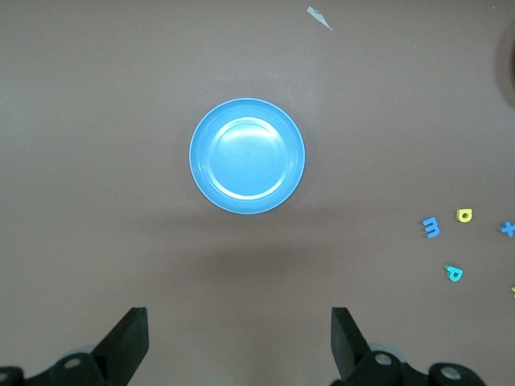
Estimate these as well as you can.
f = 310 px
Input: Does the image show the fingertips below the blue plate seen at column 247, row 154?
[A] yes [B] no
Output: A
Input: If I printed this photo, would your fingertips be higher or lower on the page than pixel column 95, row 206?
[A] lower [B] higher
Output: A
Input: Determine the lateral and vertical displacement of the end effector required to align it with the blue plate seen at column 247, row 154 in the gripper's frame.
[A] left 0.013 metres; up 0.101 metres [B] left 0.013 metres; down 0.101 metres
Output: A
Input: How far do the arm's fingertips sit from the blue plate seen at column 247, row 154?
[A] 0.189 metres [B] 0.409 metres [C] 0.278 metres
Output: B
